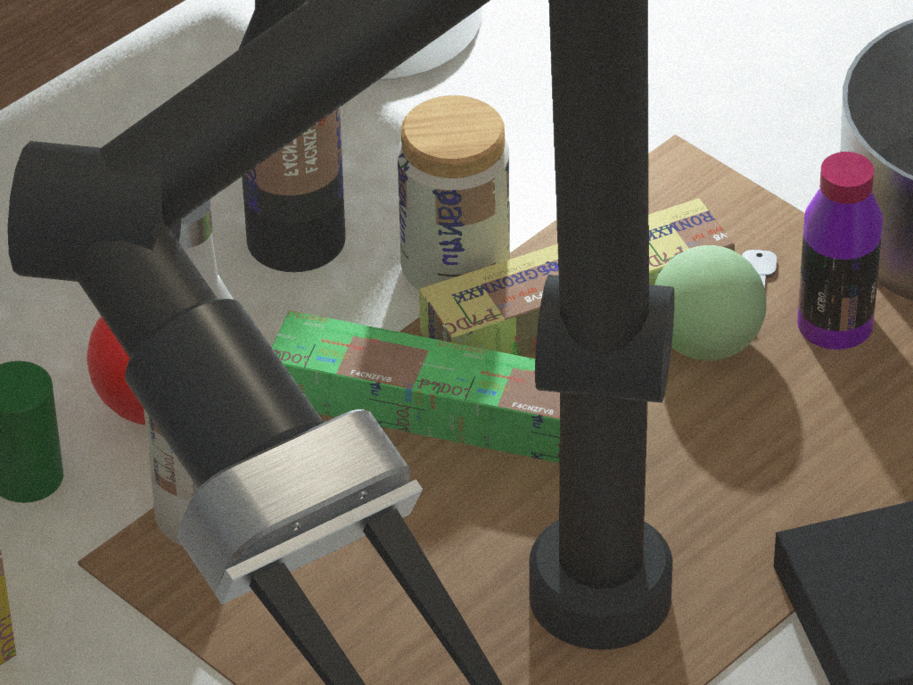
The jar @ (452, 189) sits 7ft from the camera.
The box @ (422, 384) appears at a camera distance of 7ft.
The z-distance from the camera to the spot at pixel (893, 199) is 7ft.
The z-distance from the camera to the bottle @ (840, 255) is 7ft.
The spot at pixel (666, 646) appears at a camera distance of 7ft.
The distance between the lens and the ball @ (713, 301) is 7ft.
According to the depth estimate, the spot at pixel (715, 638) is 7ft from the camera.
